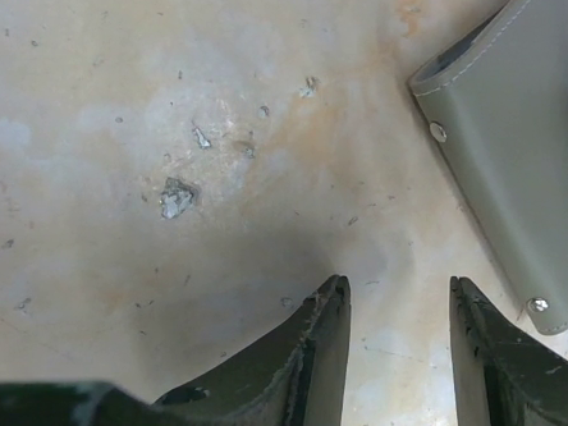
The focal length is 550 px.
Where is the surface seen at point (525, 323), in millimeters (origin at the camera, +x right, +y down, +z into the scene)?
(90, 41, 194)

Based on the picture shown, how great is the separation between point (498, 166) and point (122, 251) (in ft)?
0.34

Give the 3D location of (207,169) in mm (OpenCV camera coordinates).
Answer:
(-17, -10, 134)

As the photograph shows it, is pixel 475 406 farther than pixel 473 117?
No

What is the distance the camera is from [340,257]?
15.3 cm

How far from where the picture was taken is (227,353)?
0.14m

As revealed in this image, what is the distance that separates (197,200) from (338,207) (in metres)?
0.04

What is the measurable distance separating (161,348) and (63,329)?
0.069 feet

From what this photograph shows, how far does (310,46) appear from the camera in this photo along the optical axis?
0.14m

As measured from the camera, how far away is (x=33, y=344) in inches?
4.78

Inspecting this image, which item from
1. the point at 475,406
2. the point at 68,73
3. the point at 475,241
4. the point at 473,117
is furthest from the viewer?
the point at 475,241

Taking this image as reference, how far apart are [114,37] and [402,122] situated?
77 mm

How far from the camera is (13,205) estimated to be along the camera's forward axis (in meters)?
0.12

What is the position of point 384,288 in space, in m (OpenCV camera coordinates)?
(0.030, 0.022, 0.161)

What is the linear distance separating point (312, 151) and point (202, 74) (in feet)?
0.11

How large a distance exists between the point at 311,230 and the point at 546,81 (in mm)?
90

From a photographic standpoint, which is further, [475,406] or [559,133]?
[559,133]

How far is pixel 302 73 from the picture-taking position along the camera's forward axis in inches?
5.58

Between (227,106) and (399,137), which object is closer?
(227,106)

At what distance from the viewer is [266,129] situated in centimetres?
13.9

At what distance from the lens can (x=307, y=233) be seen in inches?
5.81

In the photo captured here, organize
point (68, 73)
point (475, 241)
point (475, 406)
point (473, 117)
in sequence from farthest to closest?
point (475, 241), point (473, 117), point (68, 73), point (475, 406)

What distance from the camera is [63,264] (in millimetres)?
122
